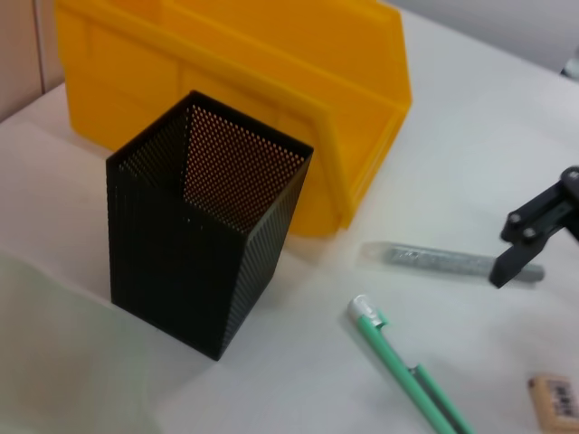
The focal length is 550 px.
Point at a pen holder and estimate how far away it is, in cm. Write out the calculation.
Position in the image: (204, 189)
Edge pixels: (139, 317), (241, 114)
Size in pixels = sqrt((241 - 139)^2 + (317 - 114)^2) = 227 px
Real size: about 12.7 cm
Distance = focal length * real size / size in pixels = 550 * 12.7 / 227 = 30.8 cm
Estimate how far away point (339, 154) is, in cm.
30.1
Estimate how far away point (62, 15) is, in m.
0.32
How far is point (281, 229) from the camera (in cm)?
29.2
